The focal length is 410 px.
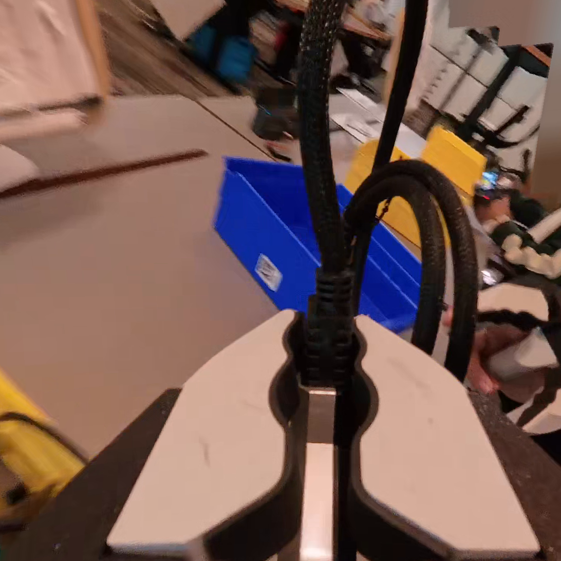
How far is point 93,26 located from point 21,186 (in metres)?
0.190

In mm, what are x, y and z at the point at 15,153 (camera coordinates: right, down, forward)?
(-311, -140, 574)

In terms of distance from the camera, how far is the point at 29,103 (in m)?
0.449

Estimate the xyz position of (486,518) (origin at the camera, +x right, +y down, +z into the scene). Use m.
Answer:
(0.033, 0.038, 0.057)

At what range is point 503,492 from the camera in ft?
0.201

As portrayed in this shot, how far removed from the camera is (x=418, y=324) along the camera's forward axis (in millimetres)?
119

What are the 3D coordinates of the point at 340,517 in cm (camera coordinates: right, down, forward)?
(1.5, 5.8, 9.0)

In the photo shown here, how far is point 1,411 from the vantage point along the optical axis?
0.799ft

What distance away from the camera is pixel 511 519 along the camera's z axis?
2.22 inches

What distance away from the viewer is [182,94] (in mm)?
3062

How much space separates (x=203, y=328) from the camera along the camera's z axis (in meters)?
0.478

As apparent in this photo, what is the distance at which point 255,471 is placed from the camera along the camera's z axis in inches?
2.75

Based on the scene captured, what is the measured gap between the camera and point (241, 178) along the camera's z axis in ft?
1.849
